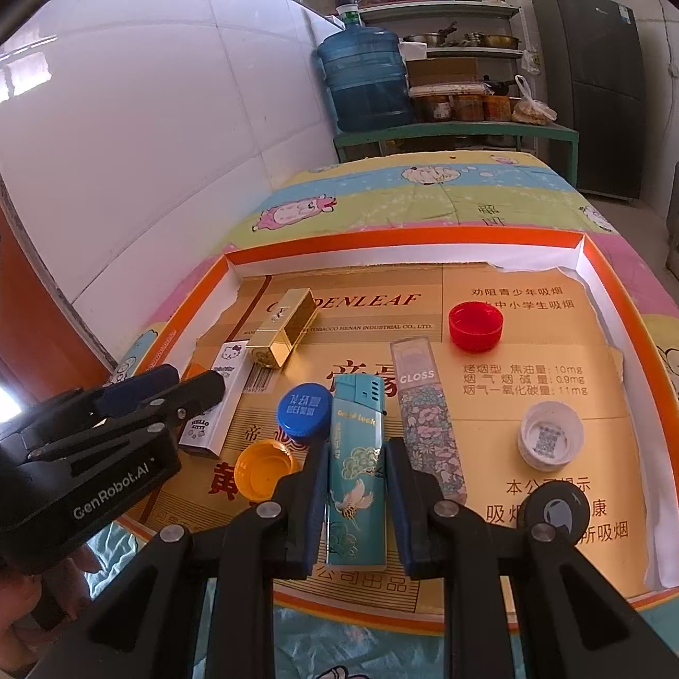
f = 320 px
Question: If pixel size alone were used to judge real size, would that method underestimate or overestimate the teal lighter relative to the gold block at (276, 338)?
Answer: overestimate

Question: If a function returns true when its first argument is nearer the camera, does `check(the teal lighter, the gold block at (276, 338))` return true?
Answer: yes

